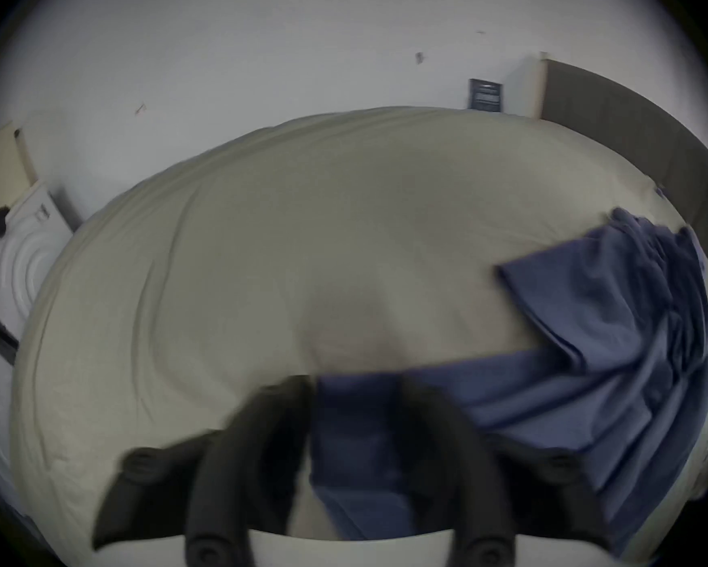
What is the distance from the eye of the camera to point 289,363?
0.381 ft

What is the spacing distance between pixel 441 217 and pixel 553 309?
11.5 centimetres

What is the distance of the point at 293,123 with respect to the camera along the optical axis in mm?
505

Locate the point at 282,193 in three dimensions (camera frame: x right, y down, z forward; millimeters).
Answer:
(-77, -98, 229)

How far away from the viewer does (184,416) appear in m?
0.096

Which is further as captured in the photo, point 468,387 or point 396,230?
point 396,230

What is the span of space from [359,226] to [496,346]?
0.430 feet

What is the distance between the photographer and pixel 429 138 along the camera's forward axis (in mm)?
317

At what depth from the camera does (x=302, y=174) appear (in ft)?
0.836

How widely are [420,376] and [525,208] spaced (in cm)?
20.4

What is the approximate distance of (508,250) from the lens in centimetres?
15.2

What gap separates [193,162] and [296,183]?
41.0cm

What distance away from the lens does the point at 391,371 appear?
113mm

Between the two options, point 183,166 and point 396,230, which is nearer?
point 396,230

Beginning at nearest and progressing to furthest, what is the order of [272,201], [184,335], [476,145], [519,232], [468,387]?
[468,387] → [184,335] → [519,232] → [272,201] → [476,145]

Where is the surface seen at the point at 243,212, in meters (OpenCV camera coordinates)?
(-0.117, -0.075, 0.216)

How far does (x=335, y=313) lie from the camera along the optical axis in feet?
0.438

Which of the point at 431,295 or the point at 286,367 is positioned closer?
the point at 286,367

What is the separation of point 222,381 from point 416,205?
20.0 cm

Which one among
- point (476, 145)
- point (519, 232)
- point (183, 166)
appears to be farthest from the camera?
point (183, 166)

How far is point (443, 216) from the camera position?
0.181 meters

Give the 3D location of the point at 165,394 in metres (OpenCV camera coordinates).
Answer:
(-0.121, 0.072, 0.103)

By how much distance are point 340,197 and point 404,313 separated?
5.38 inches
